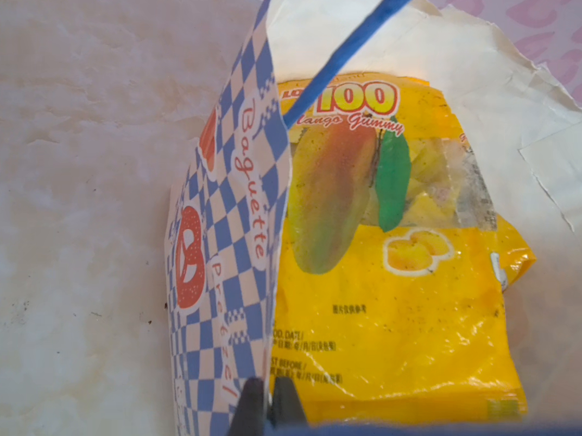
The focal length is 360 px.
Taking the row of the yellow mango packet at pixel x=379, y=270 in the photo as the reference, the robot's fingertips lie below it.
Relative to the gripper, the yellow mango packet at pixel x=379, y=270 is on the right.
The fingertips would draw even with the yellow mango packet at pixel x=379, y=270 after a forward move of 3 inches.
